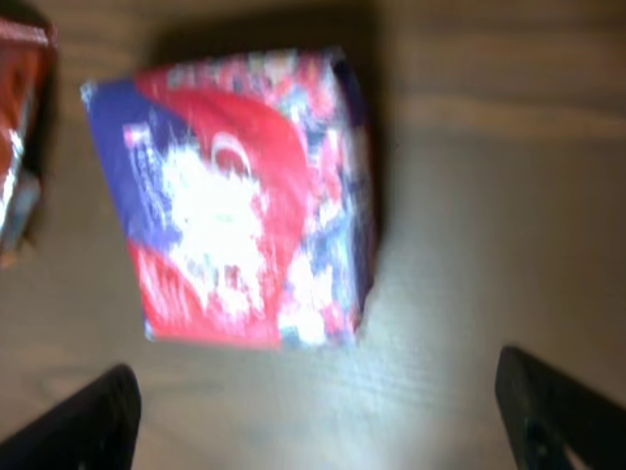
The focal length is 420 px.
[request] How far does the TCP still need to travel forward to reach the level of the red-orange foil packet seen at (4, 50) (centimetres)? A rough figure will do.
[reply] 17 centimetres
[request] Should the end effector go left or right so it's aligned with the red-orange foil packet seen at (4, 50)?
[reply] left
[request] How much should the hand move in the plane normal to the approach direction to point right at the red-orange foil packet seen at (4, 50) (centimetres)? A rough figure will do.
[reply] 16 centimetres left, 7 centimetres up
